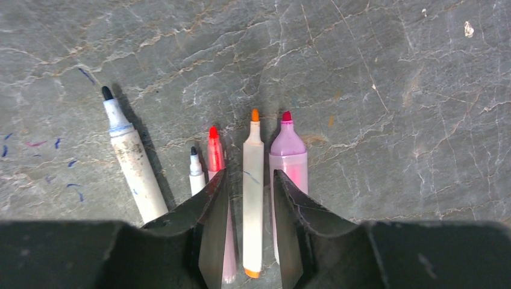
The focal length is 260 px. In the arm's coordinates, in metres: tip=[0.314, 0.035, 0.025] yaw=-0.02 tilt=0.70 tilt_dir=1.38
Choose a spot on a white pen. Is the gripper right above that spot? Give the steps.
White pen: pixel (126, 142)
Going straight down, the gripper lands at: (248, 168)
Gap right in the picture ~ -0.066 m
Gap up in the picture ~ 0.020 m
Picture right, in the arm's axes = (cos(yaw), sin(yaw)) = (cos(-0.02), sin(-0.02)) = (1.000, -0.020)
Picture up, in the arm's axes = (-sin(yaw), cos(yaw)) = (0.020, 1.000)
Move = gap right * picture right + gap up * picture up = -0.066 * (1.000, -0.020) + 0.020 * (0.020, 1.000) = (-0.066, 0.021) m
Target = tip + move = (0.314, 0.035) + (-0.066, 0.021) = (0.248, 0.056) m
Length of the move = sqrt((-0.066)**2 + 0.021**2) = 0.069 m
Lined up (within 0.02 m)? 0.069 >= 0.02, so no
